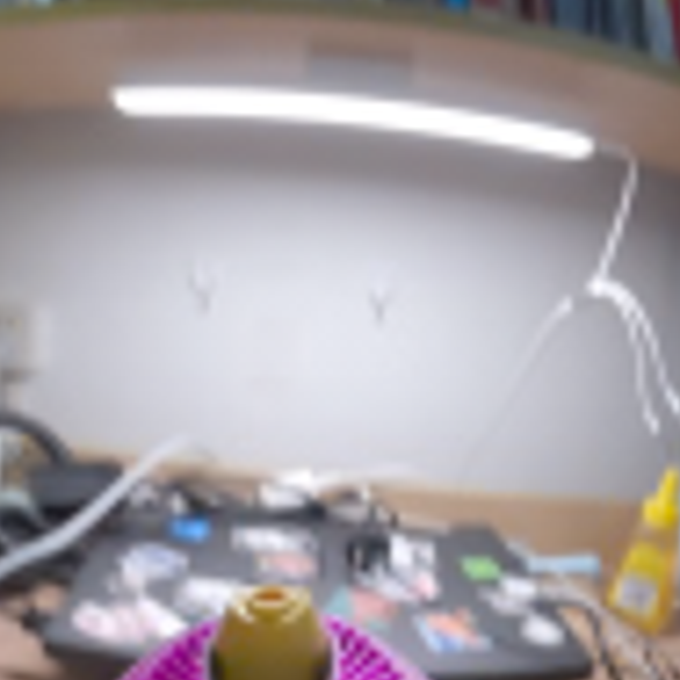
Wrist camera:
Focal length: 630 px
The extra depth of the point at (632,632) over the point at (32,3) is 11.6 cm.
In camera coordinates, the point at (582,401) has a depth of 80.8 cm.
The distance from the camera to the point at (97,155) is 74.6 cm.
